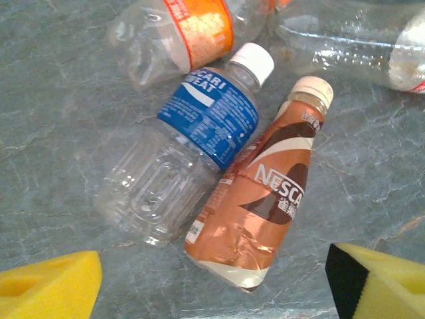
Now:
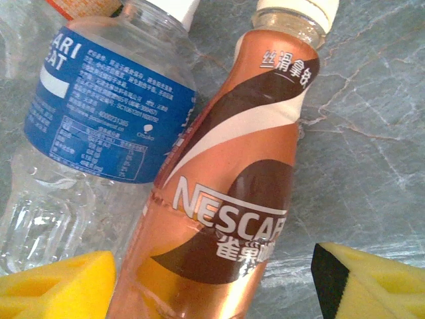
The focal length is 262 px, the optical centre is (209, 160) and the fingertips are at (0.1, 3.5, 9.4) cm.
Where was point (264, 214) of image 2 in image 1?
[299, 190]
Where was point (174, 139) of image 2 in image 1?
[243, 146]
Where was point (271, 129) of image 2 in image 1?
[303, 149]
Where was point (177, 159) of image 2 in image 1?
[255, 155]
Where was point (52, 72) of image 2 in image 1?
[203, 92]
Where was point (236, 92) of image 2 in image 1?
[287, 127]
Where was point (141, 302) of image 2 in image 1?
[229, 231]
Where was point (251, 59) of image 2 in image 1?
[295, 113]
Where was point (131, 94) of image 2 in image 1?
[243, 115]
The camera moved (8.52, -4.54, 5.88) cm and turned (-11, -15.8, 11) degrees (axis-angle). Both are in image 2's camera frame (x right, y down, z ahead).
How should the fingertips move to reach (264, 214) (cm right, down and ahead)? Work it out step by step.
Same point in image 1: (299, 190)
Lens distortion: small
Corrected for the turn = (299, 190) rotated by (11, 15.8, -11) degrees = (391, 112)
Shift in x = 391 - 264 = 127 px
Pixels from centre = 391 - 209 = 182 px
Depth = (focal length * move right - pixels from centre * move ahead) / shift = (262 * 8.52 - 182 * 5.88) / 127 = (2232.24 - 1070.16) / 127 = 1162.08 / 127 = 9.2 cm
Right of the camera = (x - centre x) * depth / focal length = (264 - 209) * 9.2 / 262 = 1.9 cm
Down from the camera = (y - centre y) * depth / focal length = (214 - 160) * 9.2 / 262 = 1.9 cm
Offset = (right, down, depth) - fingertips = (1.9, 1.9, 9.2) - (0.1, 3.5, 9.4) = (1.8, -1.6, -0.2) cm
If I closed now, would that point be between the fingertips? maybe
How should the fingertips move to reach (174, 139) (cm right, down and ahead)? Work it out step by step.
Same point in image 1: (243, 146)
Lens distortion: small
Corrected for the turn = (243, 146) rotated by (11, 15.8, -11) degrees = (315, 77)
Shift in x = 315 - 174 = 141 px
Pixels from centre = 315 - 209 = 106 px
Depth = (focal length * move right - pixels from centre * move ahead) / shift = (262 * 8.52 - 106 * 5.88) / 141 = (2232.24 - 623.28) / 141 = 1608.96 / 141 = 11.4 cm
Right of the camera = (x - centre x) * depth / focal length = (174 - 209) * 11.4 / 262 = -1.5 cm
Down from the camera = (y - centre y) * depth / focal length = (139 - 160) * 11.4 / 262 = -0.9 cm
Offset = (right, down, depth) - fingertips = (-1.5, -0.9, 11.4) - (0.1, 3.5, 9.4) = (-1.6, -4.4, 2.0) cm
If I closed now, would that point be between the fingertips? no
